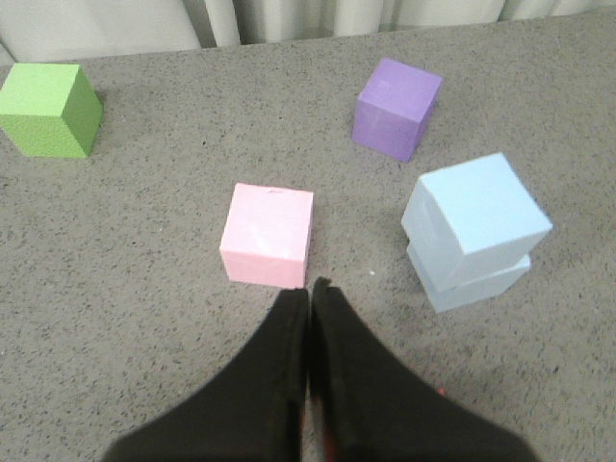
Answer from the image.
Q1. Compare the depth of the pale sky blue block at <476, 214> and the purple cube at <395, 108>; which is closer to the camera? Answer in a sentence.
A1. Pretty sure it's the pale sky blue block.

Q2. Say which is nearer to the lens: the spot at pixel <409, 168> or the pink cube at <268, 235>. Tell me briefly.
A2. The pink cube at <268, 235>, by the look of it.

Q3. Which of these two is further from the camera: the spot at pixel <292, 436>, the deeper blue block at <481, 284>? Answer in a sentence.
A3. It would be the deeper blue block at <481, 284>.

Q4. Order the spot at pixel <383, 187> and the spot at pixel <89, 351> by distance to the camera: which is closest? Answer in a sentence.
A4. That would be the spot at pixel <89, 351>.

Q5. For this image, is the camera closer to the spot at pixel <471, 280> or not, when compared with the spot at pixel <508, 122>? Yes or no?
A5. yes

